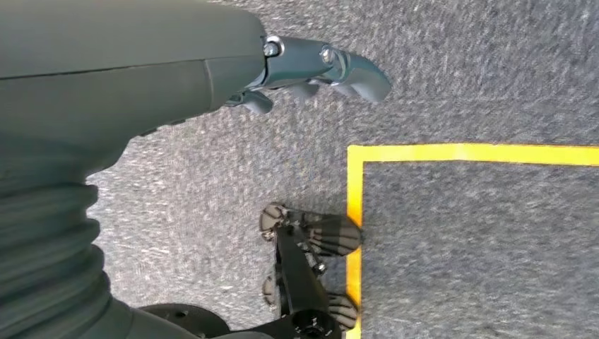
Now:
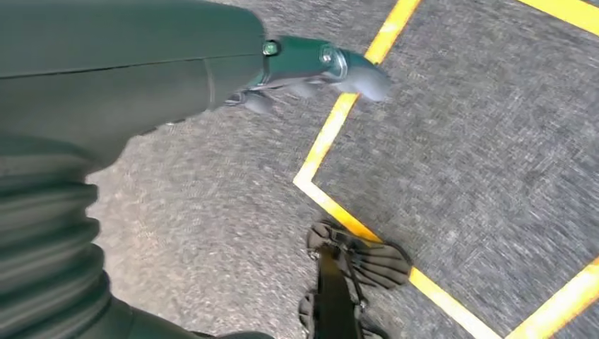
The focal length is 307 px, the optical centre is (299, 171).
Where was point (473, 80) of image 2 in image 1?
[392, 13]
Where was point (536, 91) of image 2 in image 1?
[443, 16]
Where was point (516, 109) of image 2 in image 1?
[430, 34]
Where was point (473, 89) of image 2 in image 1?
[393, 20]
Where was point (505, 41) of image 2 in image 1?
out of view
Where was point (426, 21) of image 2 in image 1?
out of view
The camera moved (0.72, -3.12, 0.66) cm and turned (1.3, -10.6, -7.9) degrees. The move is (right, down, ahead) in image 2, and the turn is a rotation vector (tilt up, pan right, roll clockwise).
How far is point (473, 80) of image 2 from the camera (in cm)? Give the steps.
In image 1: (392, 13)
Lens distortion: small
Corrected for the turn = (392, 13) rotated by (-1.3, 10.6, 7.9) degrees = (480, 28)
Shift in y = 28 - 80 = -52 px
Pixels from centre = 28 - 171 = -143 px
Depth = (focal length * move down - pixels from centre * move ahead) / shift = (307 * (-3.12) - (-143) * 0.66) / (-52) = (-957.84 - (-94.38)) / (-52) = -863.46 / (-52) = 16.6 cm
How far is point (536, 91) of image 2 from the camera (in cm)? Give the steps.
In image 1: (443, 16)
Lens distortion: small
Corrected for the turn = (443, 16) rotated by (-1.3, 10.6, 7.9) degrees = (540, 34)
Shift in y = 34 - 91 = -57 px
Pixels from centre = 34 - 171 = -137 px
Depth = (focal length * move down - pixels from centre * move ahead) / shift = (307 * (-3.12) - (-137) * 0.66) / (-57) = (-957.84 - (-90.42)) / (-57) = -867.42 / (-57) = 15.2 cm
